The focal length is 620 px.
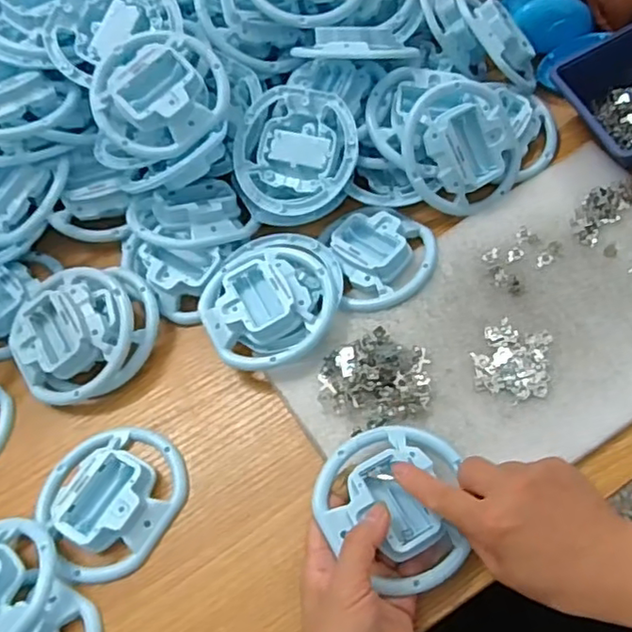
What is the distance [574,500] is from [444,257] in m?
0.231

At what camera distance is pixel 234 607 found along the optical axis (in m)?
0.403

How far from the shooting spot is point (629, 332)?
0.414 m

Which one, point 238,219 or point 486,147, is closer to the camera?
point 486,147

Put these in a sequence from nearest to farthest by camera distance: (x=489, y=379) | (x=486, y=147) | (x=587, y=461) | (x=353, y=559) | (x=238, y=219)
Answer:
(x=353, y=559), (x=587, y=461), (x=489, y=379), (x=486, y=147), (x=238, y=219)

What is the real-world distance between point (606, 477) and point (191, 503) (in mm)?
284

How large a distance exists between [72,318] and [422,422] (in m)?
0.265

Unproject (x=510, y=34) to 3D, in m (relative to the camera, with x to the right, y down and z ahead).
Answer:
(0.166, -0.238, 0.507)

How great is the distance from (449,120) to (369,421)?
0.786ft

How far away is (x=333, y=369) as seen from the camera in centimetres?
45.7

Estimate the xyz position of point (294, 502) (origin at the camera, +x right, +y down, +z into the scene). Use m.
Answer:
(-0.012, 0.129, 0.429)

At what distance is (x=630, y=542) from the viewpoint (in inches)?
11.70

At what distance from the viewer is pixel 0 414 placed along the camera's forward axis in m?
0.518

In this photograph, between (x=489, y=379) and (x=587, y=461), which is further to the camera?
(x=489, y=379)

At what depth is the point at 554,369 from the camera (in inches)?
16.37

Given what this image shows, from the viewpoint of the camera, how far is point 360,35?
0.493 m

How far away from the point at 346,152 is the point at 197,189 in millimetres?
134

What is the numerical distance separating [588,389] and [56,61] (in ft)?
1.572

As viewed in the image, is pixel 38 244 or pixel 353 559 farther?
pixel 38 244

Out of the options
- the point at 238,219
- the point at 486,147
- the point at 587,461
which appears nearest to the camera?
the point at 587,461

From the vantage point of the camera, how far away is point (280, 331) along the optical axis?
0.467 metres

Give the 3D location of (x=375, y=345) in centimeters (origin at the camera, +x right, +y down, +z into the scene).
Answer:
(4.6, 2.2, 45.3)

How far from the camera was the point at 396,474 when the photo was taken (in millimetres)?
370
